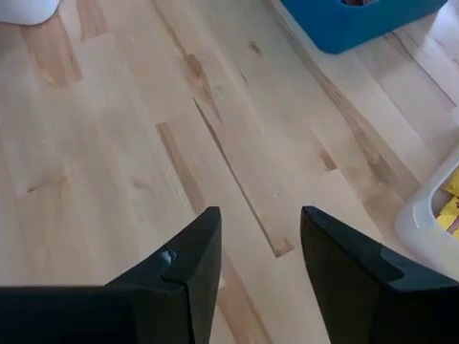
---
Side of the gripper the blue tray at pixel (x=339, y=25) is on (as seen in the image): right
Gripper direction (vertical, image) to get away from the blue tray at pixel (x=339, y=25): down.
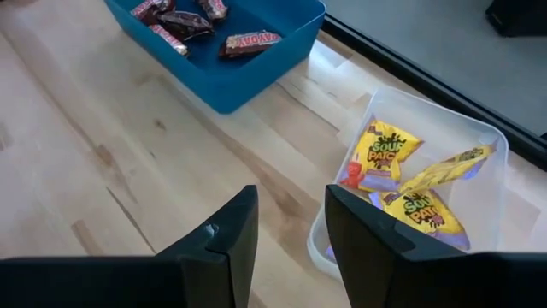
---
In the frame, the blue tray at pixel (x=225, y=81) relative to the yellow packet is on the left.
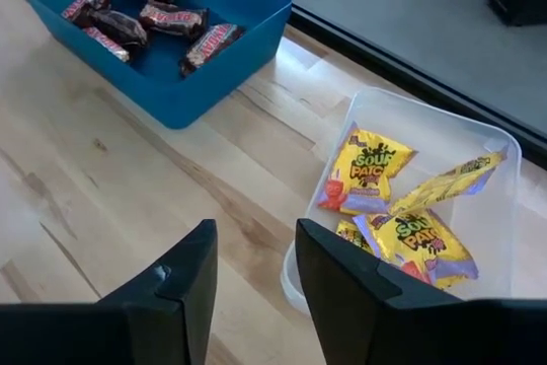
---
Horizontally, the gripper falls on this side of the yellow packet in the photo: left
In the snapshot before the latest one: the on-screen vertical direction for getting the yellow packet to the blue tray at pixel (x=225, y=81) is up
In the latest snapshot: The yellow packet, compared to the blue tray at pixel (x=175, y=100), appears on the right side in the image.
